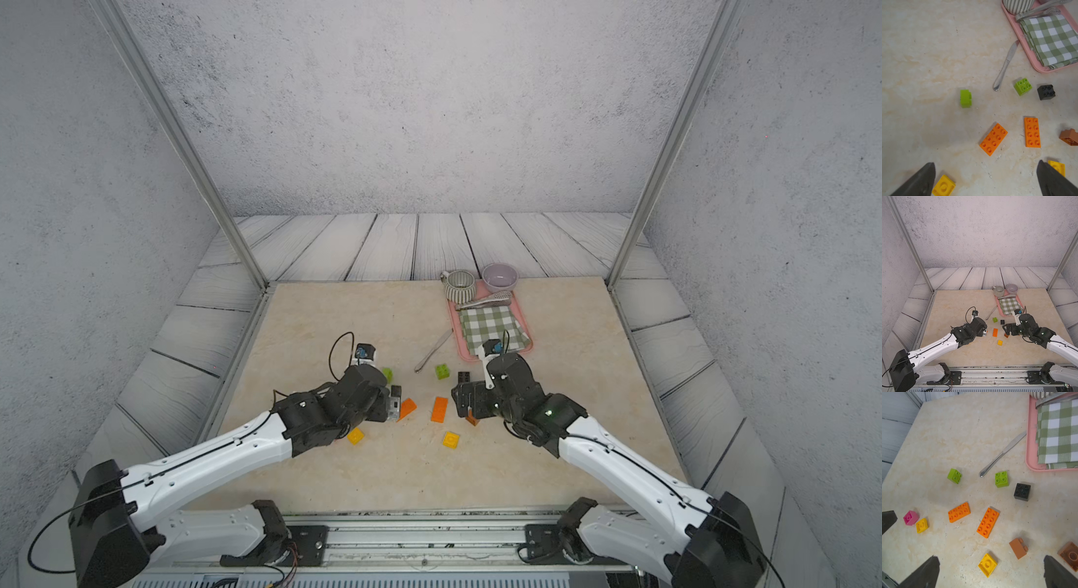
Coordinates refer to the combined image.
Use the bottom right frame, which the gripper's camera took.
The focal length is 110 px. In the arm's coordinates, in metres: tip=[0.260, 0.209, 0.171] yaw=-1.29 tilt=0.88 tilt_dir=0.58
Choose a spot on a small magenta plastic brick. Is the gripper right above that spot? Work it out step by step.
Small magenta plastic brick: at (910, 518)
Spot straight below the gripper: (1016, 548)
Offset right in the image ≈ -0.320 m
Offset up in the image ≈ 0.073 m
Image right, in the arm's axes = (cos(yaw), sin(yaw)) = (cos(-1.29), sin(-1.29)) = (0.277, -0.961)
Image up, in the arm's axes = (-sin(yaw), cos(yaw)) = (0.961, 0.277)
Move = offset right × image right + offset up × image up = -0.320 × (0.277, -0.961) + 0.073 × (0.961, 0.277) = (-0.018, 0.328) m
Target = tip + move = (0.260, 0.209) + (-0.018, 0.328) = (0.242, 0.537) m
Length of the move = √((-0.018)² + 0.328²) = 0.328 m
Lined up (within 0.02 m)? 0.328 ≥ 0.02, so no
